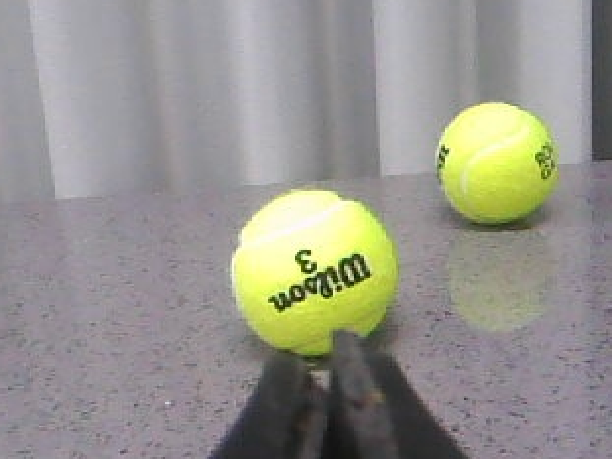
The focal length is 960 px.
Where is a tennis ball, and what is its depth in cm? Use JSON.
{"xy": [315, 257], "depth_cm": 37.3}
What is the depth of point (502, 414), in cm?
34.4
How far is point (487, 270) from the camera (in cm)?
48.1
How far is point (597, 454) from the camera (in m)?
0.316
